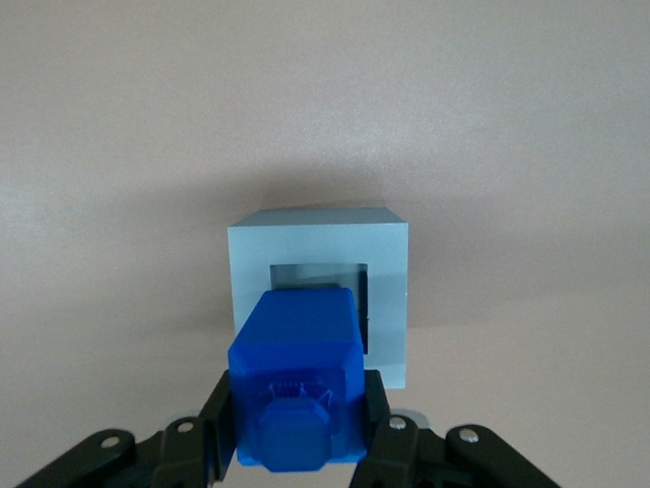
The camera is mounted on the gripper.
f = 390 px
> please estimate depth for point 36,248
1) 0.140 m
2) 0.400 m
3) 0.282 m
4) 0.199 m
3
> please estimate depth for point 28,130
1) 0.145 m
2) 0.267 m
2
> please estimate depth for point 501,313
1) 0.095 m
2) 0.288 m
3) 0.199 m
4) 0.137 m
2
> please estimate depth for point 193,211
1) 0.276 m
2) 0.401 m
1
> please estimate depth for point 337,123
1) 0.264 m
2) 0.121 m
1
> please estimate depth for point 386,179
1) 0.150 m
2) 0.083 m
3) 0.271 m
3
